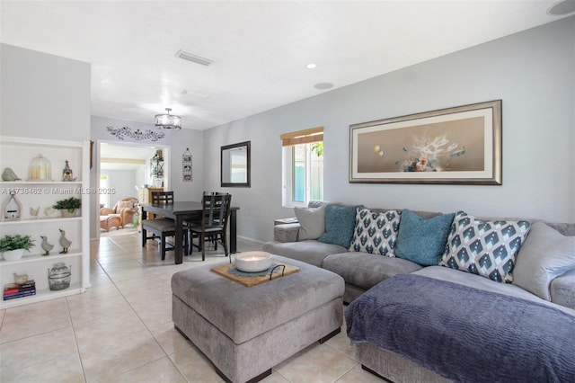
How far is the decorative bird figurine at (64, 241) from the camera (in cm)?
295.1
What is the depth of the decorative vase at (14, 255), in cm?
260.2
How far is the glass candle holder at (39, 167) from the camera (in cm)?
282.4
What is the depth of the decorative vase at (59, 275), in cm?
284.2
